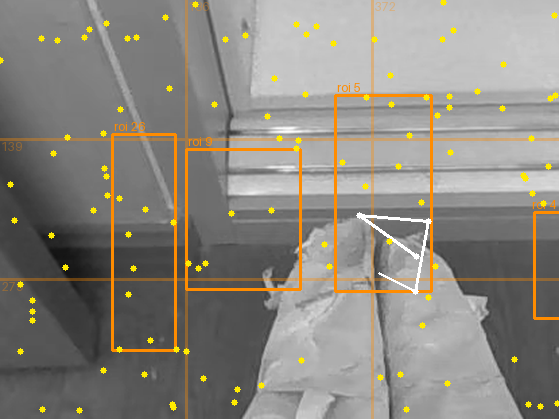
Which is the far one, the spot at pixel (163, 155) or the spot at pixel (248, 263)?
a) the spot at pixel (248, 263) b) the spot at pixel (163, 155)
a)
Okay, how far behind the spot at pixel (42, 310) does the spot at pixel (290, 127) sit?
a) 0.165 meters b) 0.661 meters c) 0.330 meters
a)
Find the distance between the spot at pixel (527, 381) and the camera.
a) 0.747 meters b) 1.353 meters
a)
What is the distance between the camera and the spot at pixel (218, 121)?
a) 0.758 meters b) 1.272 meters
a)
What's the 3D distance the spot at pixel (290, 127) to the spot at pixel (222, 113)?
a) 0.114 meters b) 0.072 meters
b)
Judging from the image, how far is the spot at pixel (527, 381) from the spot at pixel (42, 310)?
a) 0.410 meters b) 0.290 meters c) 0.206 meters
a)
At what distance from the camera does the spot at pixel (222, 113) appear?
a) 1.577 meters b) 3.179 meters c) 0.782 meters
c)
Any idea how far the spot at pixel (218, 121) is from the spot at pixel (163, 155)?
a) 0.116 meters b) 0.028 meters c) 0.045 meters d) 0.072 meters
d)
